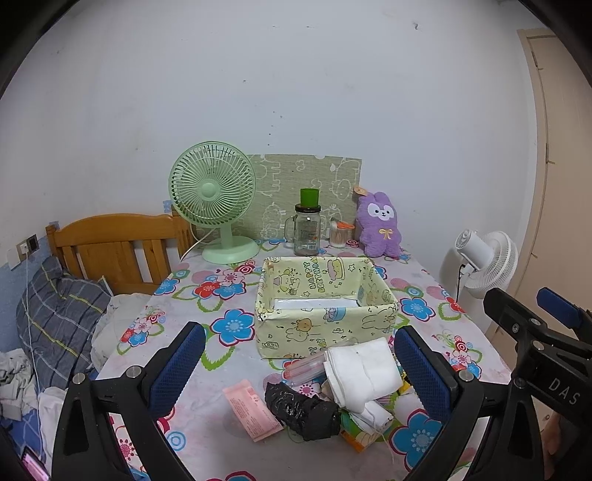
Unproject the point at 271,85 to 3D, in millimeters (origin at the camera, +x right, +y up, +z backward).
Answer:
(-85, 544, -558)

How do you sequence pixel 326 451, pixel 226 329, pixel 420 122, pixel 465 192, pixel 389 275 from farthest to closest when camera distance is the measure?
pixel 465 192 → pixel 420 122 → pixel 389 275 → pixel 226 329 → pixel 326 451

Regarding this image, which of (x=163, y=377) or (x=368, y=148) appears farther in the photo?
(x=368, y=148)

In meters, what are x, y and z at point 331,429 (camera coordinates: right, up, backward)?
(0.035, -0.180, -0.190)

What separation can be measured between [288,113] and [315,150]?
151 mm

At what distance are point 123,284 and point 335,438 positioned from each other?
100.5 centimetres

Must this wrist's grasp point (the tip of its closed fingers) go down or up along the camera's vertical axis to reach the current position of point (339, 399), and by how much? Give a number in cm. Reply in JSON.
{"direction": "down", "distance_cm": 11.4}

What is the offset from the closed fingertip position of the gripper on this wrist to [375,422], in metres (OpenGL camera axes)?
(0.082, -0.139, -0.055)

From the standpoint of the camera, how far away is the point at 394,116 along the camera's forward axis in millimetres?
613

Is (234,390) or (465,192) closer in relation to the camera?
(234,390)

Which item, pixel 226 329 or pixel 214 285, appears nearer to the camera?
pixel 226 329

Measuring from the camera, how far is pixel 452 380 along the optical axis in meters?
0.060

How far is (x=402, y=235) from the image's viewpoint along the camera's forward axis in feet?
2.627

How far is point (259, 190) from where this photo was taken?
70.9 cm

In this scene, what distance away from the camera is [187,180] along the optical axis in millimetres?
462

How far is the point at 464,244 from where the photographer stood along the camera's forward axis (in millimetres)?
672

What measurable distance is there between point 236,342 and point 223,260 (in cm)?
30.8

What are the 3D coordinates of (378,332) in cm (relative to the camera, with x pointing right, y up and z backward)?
(11.6, -10.7, -30.5)

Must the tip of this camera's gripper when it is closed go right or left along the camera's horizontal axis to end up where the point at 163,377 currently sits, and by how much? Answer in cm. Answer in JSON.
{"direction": "left", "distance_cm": 4.9}

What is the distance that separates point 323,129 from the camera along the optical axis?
0.635 m

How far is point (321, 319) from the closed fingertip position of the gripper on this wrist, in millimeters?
159

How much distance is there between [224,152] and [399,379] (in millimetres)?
527

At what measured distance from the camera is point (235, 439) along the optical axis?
0.647 feet

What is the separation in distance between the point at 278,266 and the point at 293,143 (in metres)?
0.446

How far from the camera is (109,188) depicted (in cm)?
63.3

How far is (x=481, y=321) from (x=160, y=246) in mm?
1764

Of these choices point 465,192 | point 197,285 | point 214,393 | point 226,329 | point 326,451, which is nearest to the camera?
point 326,451
